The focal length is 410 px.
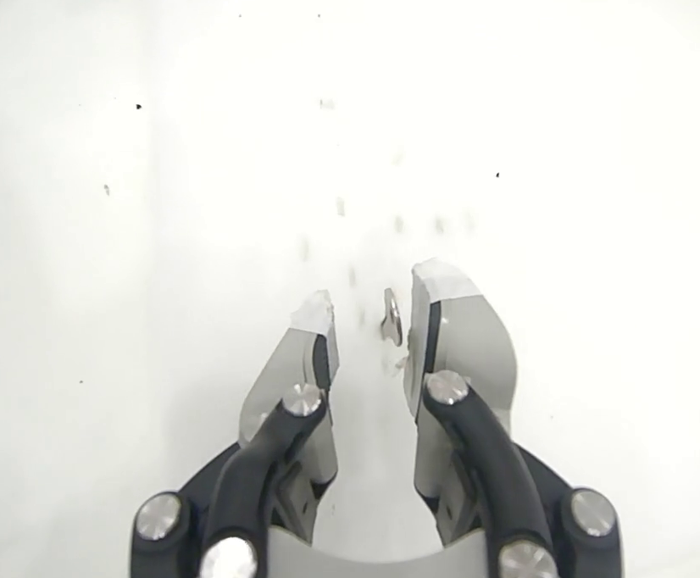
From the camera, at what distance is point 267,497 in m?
0.07

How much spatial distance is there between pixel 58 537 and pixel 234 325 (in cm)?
9.8

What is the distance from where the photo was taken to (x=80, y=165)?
0.560 feet

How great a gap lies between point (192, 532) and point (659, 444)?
0.17 m

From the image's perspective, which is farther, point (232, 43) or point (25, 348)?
point (232, 43)

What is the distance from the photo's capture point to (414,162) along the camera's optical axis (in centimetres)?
16.9

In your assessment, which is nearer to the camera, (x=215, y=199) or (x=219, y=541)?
(x=219, y=541)

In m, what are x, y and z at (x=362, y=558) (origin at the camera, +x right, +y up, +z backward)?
(0.005, -0.093, -0.135)

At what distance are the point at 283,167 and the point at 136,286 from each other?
0.07 metres

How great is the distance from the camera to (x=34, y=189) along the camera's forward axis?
16.9 cm

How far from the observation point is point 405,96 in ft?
0.58

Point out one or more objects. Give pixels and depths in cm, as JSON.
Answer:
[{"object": "small silver key", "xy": [392, 320], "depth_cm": 15.3}]

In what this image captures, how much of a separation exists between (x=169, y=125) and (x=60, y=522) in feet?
0.52

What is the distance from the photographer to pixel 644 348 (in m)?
0.15

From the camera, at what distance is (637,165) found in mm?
172

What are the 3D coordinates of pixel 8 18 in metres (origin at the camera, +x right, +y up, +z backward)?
(-0.166, 0.132, -0.192)

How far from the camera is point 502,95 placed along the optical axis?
0.18m
